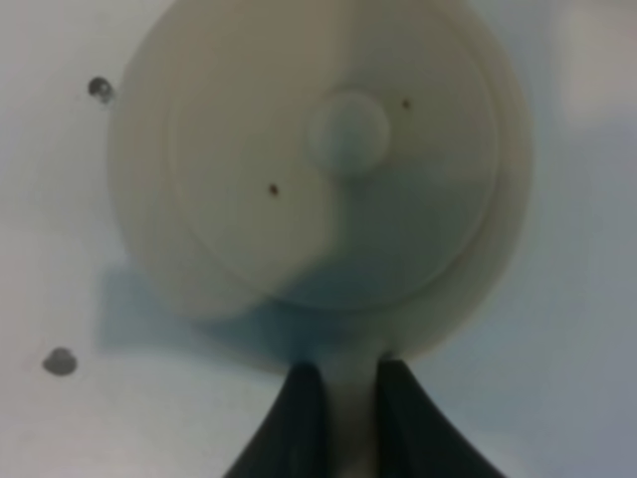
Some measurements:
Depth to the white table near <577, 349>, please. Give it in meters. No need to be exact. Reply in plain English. The white table near <577, 349> sits 0.19 m from the camera.
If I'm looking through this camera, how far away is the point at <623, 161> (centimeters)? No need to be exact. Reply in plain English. The point at <623, 161> lies at roughly 19 cm from the camera.
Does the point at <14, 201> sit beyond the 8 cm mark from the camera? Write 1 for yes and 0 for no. 1
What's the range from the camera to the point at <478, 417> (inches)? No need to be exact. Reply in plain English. The point at <478, 417> is at a depth of 7 in.
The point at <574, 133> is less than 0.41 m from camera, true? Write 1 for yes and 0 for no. 1
